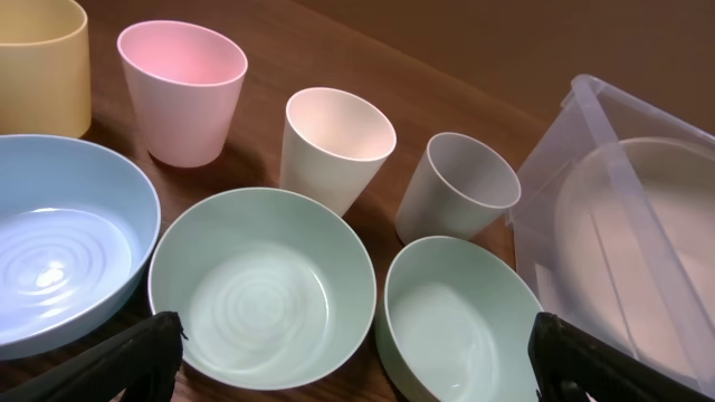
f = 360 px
1. Is the bowl at [261, 274] positioned to the left or right of the gripper in this frame?
Left.
2. vertical distance from gripper axis to the yellow cup at [46, 104] (end-effector frame)?
2.9 cm up.
3. What advance is still needed to bring the fingertips level with the container at [611, 217]?
13.5 cm.
4. Where is the container at [611, 217] left-right relative to the gripper fingers, and how far?
16.5 cm right.
5. how far forward must the claw go to be level with the yellow cup at [46, 104]
15.3 cm.
